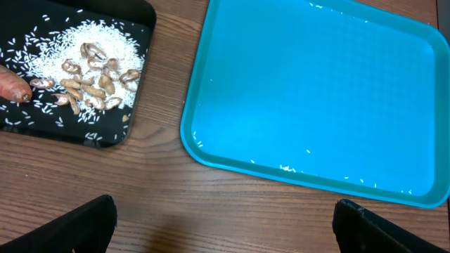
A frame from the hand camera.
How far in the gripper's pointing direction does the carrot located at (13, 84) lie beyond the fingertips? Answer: Approximately 6.7 inches.
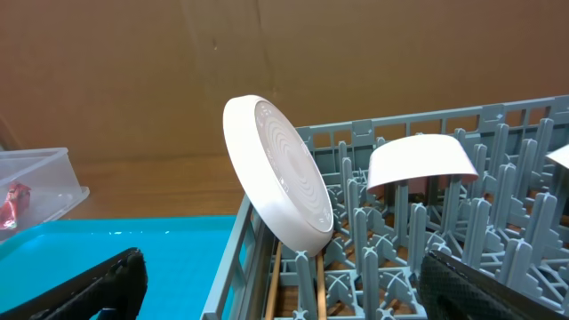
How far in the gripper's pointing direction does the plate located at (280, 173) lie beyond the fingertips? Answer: Approximately 6.0 inches.
